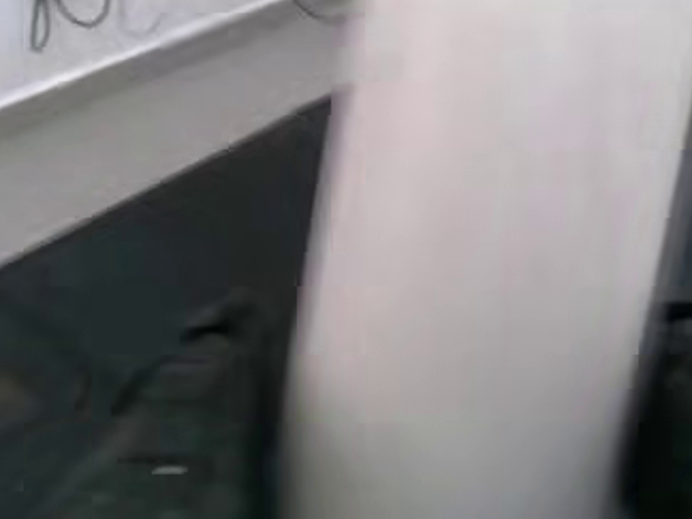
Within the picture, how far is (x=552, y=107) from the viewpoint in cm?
7.2

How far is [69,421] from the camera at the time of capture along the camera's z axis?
0.315 meters

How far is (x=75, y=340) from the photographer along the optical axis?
0.343m

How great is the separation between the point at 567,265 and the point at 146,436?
3.8cm

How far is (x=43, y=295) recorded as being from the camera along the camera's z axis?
0.361m

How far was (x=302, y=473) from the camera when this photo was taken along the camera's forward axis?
0.269 feet

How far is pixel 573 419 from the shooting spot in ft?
0.252

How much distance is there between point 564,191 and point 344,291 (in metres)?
0.022

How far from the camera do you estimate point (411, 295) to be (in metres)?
0.076

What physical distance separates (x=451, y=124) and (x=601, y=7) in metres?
0.016

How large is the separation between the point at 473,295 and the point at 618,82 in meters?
0.022

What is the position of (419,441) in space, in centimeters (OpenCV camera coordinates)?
(0.6, 1.6, 7.6)

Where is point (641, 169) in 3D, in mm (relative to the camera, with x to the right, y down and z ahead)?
(26, -8, 75)

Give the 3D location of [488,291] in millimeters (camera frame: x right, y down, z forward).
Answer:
(12, 3, 74)

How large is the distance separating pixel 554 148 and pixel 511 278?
0.012 metres

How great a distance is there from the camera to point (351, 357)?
0.079 metres

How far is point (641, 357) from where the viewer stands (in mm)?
80
